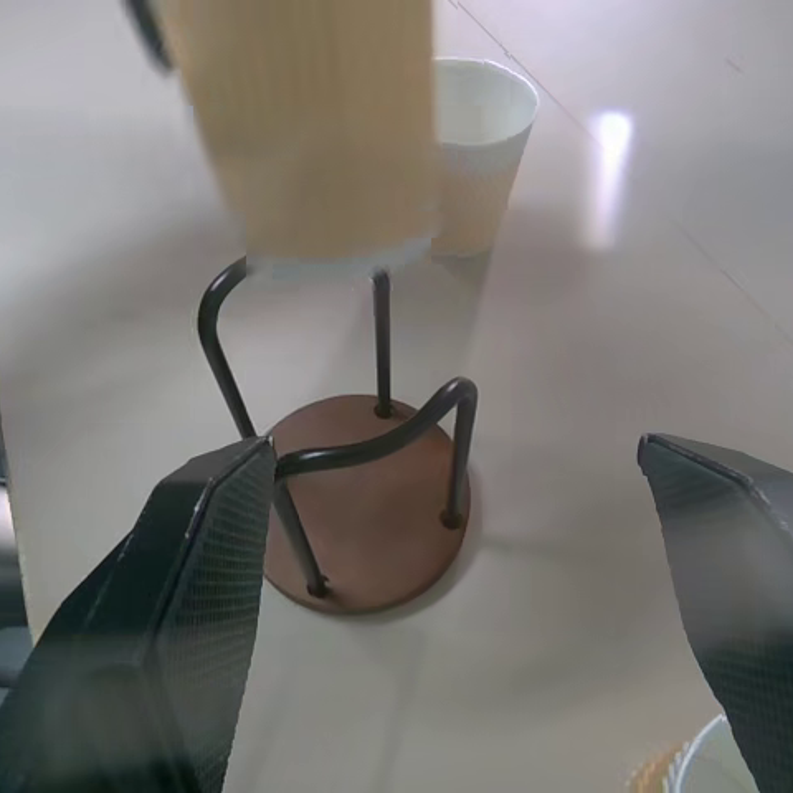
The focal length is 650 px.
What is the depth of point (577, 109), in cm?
45.3
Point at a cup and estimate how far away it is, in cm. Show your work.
Location: (488, 103)
Edges: (485, 250), (486, 62)
Size in the image = √((486 - 485)² + (250 - 62)²) = 188 px
Real size ≈ 9.8 cm
Depth = focal length × real size / size in the image = 650 × 9.8 / 188 = 33.9 cm
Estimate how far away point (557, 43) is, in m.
0.500
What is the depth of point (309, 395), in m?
0.325
